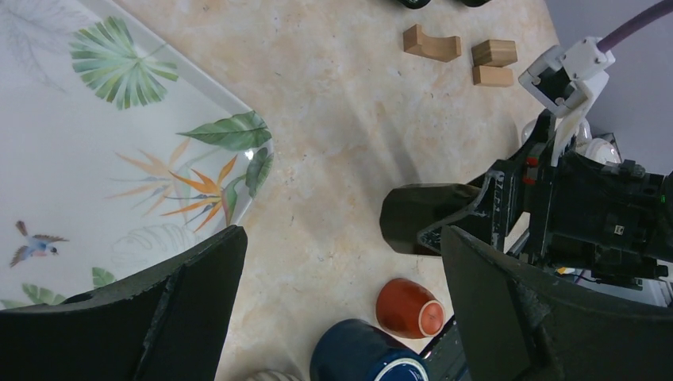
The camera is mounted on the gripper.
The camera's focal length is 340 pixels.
Q: quick one: does the leaf-print tray seen at (136,150) move right or left to get to the orange mug seen at (409,309)?
A: right
Q: As seen in the frame, on which horizontal side of the fingertips is the dark mug seen at (358,353)?
A: right
Q: On screen, must the dark mug seen at (358,353) move down or up to reach the leaf-print tray seen at (136,150)?
A: up
Q: Toward the leaf-print tray seen at (136,150), does the orange mug seen at (409,309) need to move up or down in the image?
A: up
